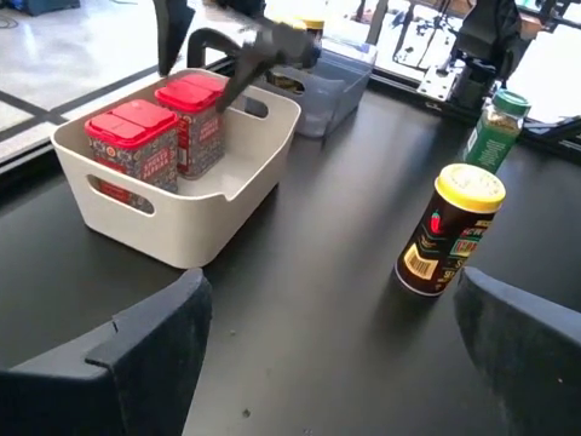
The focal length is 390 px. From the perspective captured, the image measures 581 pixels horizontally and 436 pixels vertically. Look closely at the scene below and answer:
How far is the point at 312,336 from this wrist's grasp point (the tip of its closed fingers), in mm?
194

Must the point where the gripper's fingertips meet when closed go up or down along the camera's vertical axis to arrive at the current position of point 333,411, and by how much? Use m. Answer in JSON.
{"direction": "down", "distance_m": 0.104}

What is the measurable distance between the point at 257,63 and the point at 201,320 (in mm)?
296

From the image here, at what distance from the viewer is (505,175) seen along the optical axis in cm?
52.4

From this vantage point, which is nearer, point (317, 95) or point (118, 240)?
point (118, 240)

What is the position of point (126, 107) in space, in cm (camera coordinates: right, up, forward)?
(-13.5, 9.1, 32.5)

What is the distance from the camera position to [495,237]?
16.41 inches

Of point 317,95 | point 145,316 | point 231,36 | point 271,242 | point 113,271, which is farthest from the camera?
point 231,36

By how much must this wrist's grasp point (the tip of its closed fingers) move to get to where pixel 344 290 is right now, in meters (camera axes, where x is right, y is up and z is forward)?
(0.034, -0.040, 0.221)

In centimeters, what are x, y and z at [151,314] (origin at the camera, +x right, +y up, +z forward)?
(-2.7, -1.9, 7.7)

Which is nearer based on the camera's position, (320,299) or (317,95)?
(320,299)

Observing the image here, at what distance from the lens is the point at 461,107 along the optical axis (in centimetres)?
64.3

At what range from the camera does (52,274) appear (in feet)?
0.971

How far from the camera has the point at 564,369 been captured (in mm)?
67

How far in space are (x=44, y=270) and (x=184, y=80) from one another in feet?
0.692

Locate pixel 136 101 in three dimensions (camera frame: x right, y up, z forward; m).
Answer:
(-0.131, 0.099, 0.334)

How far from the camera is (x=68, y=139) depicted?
302 millimetres

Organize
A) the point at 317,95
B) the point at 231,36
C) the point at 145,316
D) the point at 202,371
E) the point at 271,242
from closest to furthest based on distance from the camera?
the point at 145,316 < the point at 202,371 < the point at 271,242 < the point at 317,95 < the point at 231,36

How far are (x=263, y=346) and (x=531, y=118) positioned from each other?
2.004ft

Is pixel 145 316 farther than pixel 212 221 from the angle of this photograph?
No

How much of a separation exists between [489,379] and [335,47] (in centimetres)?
61.7

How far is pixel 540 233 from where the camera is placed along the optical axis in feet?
1.437

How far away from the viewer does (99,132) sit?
29.6cm

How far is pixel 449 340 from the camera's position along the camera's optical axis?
0.307 meters

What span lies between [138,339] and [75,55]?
281.1cm

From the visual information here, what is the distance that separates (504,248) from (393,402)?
0.231 m

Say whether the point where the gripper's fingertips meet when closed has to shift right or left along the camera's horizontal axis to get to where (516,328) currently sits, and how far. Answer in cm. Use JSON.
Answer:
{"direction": "right", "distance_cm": 3.5}
